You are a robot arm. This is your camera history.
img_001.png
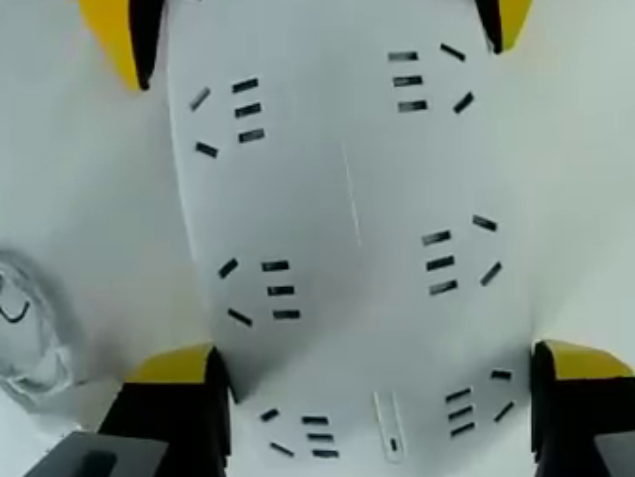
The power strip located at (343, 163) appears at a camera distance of 9.6 centimeters.
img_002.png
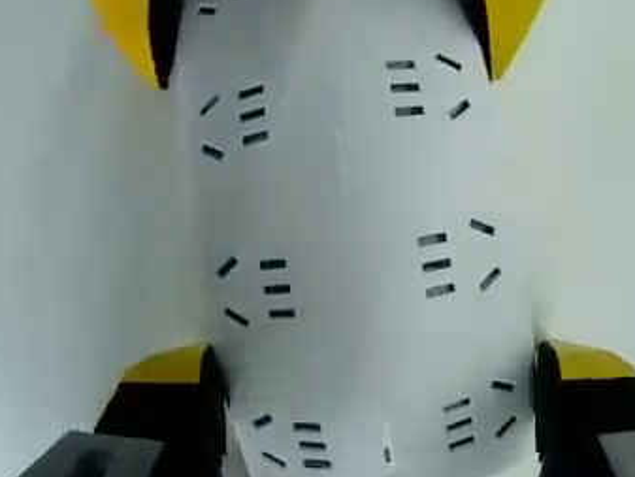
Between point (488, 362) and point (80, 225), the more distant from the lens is point (80, 225).
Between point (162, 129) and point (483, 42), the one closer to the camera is point (483, 42).
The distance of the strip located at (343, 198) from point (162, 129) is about 8.1 centimeters.
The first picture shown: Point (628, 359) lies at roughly 12.2 centimeters from the camera.
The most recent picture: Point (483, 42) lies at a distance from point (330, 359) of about 9.8 centimeters.
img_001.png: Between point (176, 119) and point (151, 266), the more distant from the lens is point (151, 266).
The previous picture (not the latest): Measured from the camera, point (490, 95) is 9.5 centimeters away.
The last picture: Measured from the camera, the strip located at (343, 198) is 9.9 centimeters away.
